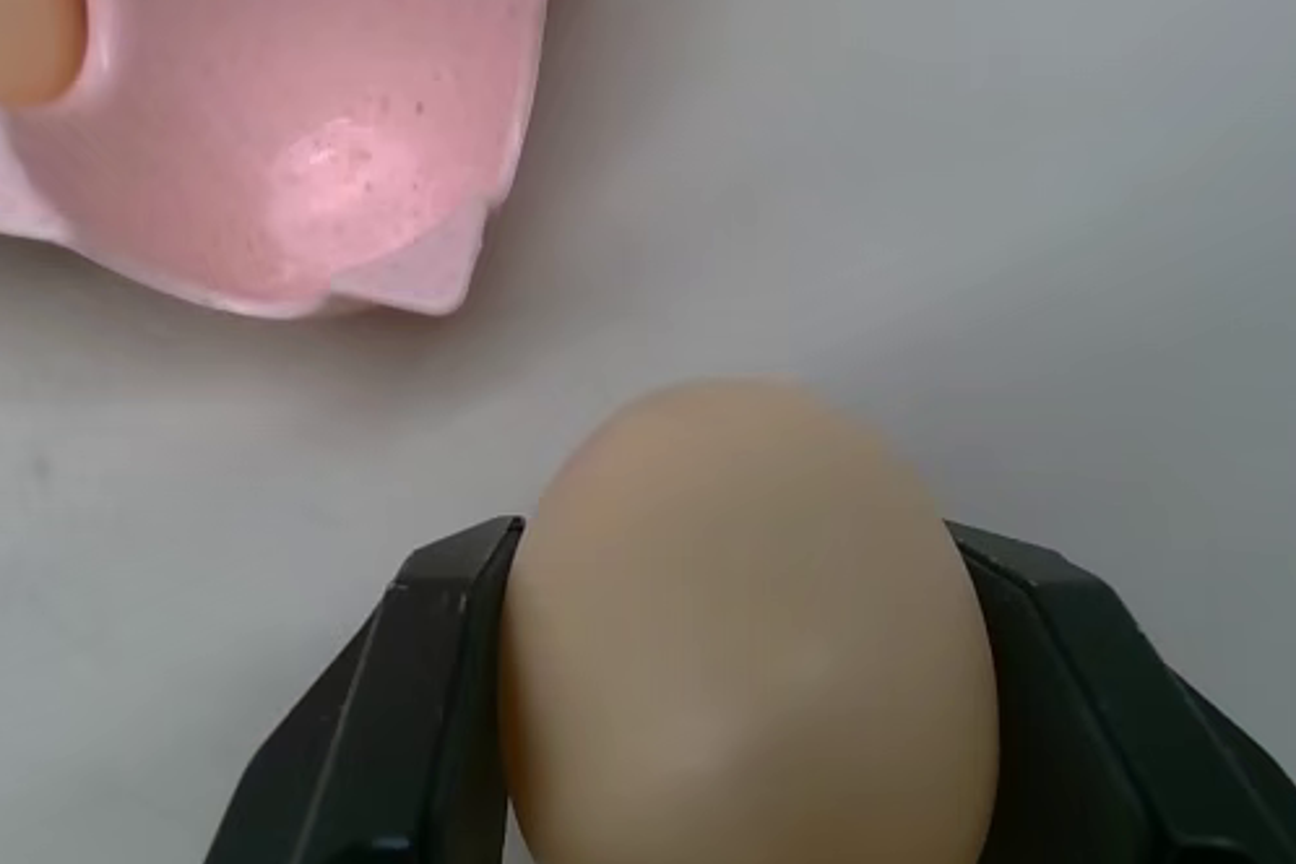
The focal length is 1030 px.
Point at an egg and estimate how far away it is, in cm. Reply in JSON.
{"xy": [753, 693], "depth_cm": 7.0}
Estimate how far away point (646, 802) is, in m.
0.070
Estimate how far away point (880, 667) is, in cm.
7.1
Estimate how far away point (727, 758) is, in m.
0.069
